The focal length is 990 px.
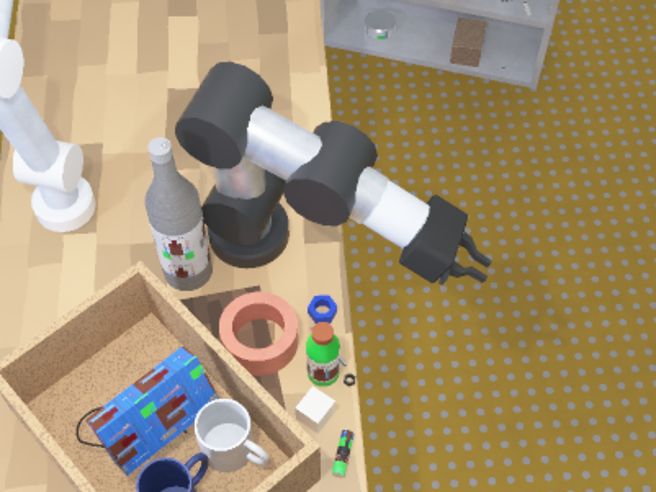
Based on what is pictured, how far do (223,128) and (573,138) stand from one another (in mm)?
1545

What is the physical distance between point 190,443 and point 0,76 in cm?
55.0

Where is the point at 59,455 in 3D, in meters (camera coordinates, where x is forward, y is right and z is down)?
(1.241, -0.341, 0.266)

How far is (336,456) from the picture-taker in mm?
1352

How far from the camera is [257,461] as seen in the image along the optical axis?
1332 mm

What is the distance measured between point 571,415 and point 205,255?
1.068 metres

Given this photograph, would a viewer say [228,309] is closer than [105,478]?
No

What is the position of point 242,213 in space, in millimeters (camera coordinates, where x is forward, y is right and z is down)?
(1422, -122, -47)

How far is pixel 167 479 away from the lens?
131.0 centimetres

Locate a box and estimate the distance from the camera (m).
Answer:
(152, 411), 1.285 m

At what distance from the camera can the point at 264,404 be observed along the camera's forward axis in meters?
1.288

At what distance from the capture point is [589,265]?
7.852 feet

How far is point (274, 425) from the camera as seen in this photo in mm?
1316

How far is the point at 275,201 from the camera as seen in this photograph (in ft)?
4.848

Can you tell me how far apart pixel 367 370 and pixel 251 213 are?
896 millimetres

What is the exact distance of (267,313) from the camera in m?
1.469

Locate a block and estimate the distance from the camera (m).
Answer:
(314, 409), 1.365 m

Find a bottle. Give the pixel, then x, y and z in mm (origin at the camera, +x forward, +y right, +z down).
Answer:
(323,355), at (1350, -7, 150)
